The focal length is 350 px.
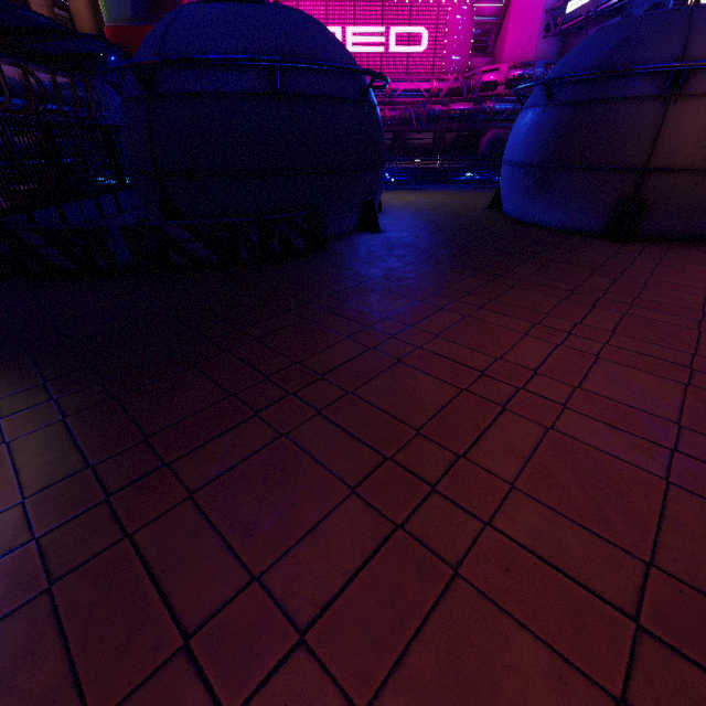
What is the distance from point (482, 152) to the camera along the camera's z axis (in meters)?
37.2

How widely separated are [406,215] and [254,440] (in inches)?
458

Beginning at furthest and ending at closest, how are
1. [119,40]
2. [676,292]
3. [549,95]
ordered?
1. [119,40]
2. [549,95]
3. [676,292]

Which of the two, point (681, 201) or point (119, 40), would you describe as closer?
point (681, 201)

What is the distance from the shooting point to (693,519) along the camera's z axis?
2.53 meters

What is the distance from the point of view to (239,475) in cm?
287

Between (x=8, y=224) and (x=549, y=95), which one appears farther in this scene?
(x=549, y=95)

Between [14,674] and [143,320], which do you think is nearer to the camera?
[14,674]

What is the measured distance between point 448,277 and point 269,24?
6.88 m

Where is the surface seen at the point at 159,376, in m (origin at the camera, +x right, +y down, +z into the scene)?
(-2.24, 0.27, 4.09)

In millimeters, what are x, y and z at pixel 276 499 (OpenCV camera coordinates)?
(-582, 1110, 2680)

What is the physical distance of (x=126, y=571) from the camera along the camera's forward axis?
2.23m

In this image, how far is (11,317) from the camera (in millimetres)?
5500

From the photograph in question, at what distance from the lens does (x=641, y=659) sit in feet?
6.05

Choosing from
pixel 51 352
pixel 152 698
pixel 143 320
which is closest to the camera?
pixel 152 698

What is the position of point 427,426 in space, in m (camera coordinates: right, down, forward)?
(0.71, 0.70, 3.36)

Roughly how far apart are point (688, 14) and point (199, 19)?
1132 cm

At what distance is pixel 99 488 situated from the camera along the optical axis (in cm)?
277

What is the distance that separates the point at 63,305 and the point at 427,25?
154 ft

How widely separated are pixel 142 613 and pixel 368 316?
4285 mm

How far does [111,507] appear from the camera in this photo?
262 centimetres

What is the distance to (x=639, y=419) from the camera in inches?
135

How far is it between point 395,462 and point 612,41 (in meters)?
12.5
